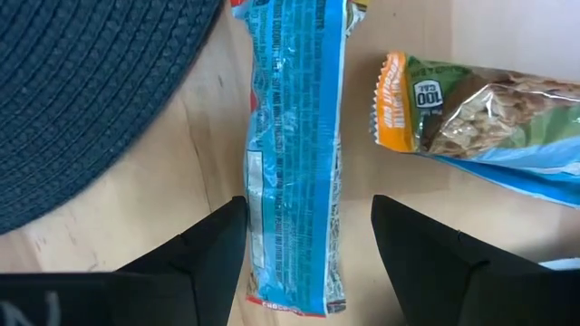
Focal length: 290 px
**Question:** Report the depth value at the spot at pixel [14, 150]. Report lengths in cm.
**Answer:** 11.0 cm.

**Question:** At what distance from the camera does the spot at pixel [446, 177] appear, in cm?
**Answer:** 11.2 cm.

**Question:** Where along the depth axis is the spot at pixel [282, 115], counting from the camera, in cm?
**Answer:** 8.6 cm.

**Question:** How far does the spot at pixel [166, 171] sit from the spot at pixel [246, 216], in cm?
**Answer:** 3.9 cm.

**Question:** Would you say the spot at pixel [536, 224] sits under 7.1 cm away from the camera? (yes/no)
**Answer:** No.

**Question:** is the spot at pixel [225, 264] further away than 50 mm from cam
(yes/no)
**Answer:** Yes.

